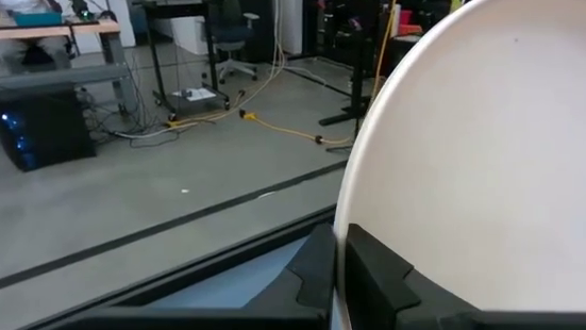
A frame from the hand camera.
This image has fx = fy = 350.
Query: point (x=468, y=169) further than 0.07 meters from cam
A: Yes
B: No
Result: A
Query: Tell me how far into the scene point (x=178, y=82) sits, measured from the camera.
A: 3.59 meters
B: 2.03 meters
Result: A
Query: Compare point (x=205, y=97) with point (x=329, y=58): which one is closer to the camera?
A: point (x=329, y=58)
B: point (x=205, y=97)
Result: B
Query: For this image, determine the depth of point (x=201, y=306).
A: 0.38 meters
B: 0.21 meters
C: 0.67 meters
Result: A
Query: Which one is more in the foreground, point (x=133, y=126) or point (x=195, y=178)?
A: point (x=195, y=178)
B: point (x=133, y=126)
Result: A
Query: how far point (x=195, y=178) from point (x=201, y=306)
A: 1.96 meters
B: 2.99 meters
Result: A
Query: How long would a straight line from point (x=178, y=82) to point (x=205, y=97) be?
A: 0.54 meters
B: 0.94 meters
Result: A
